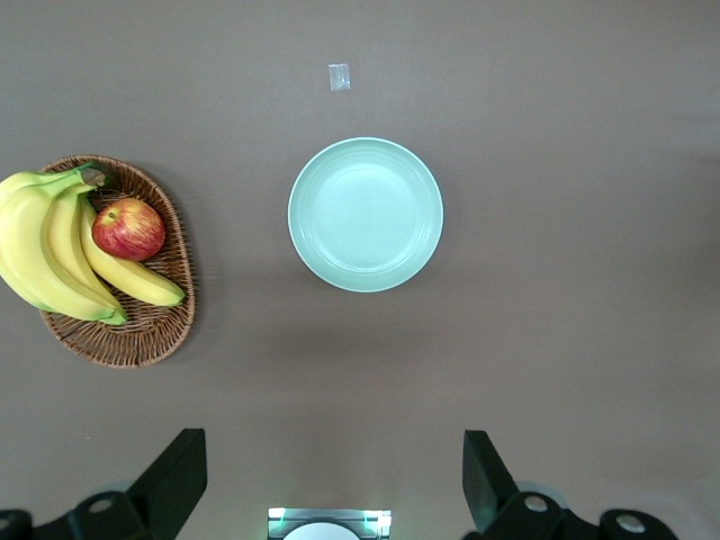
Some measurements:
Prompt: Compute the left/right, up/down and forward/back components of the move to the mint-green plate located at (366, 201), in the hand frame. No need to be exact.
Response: right: 1 centimetre, then up: 12 centimetres, then forward: 42 centimetres

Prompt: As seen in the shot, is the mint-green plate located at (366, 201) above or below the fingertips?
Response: above

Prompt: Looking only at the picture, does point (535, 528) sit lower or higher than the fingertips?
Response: lower

